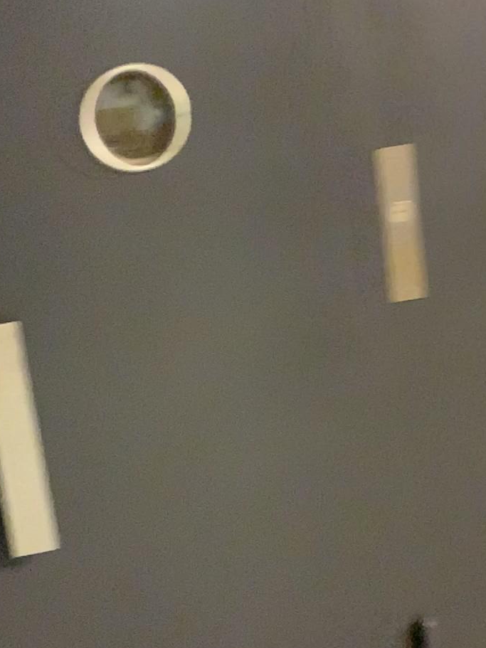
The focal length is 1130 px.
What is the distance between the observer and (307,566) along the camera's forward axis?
90.6 inches

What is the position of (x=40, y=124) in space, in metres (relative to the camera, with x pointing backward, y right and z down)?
(-2.05, -0.37, -0.36)

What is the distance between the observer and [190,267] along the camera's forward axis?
2.15 metres

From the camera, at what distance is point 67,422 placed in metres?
2.15

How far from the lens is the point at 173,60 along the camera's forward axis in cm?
209

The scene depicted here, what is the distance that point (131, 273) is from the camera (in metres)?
2.13

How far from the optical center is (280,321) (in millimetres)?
2207

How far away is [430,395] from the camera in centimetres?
230

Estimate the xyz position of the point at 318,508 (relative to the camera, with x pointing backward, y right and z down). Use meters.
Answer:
(-2.29, 0.15, 0.37)

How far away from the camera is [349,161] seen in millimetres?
2187

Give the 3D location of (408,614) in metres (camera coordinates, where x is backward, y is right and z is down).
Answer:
(-2.37, 0.34, 0.60)

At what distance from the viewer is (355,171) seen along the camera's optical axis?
7.20 feet
